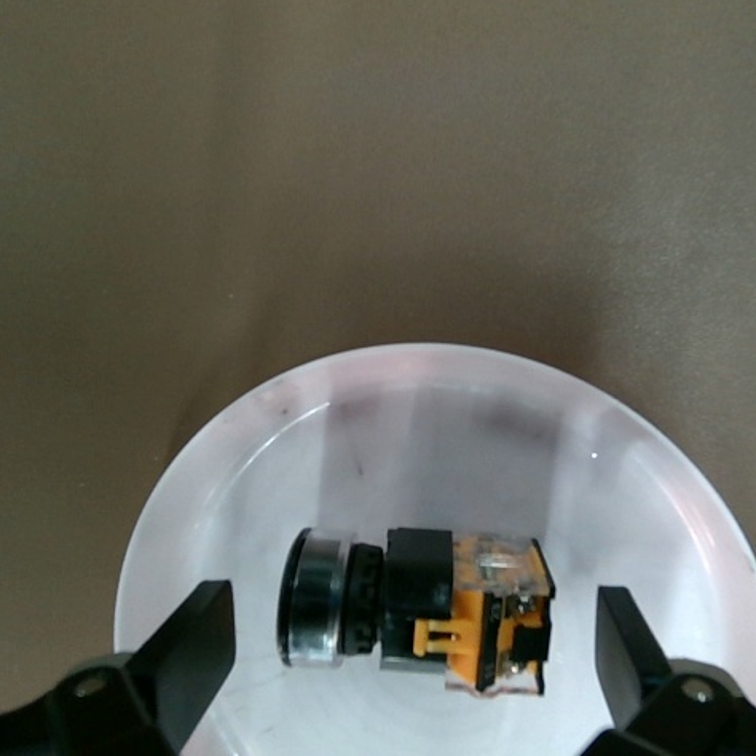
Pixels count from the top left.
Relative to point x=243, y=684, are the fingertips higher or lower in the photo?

Higher.

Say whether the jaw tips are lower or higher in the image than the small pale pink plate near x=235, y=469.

Lower.

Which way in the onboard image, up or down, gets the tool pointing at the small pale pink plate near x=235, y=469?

Up.

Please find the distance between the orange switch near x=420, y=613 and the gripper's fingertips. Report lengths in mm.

Around 17 mm.

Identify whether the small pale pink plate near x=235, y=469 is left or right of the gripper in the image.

Left.

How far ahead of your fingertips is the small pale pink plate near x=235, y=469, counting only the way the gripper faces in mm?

Around 21 mm.

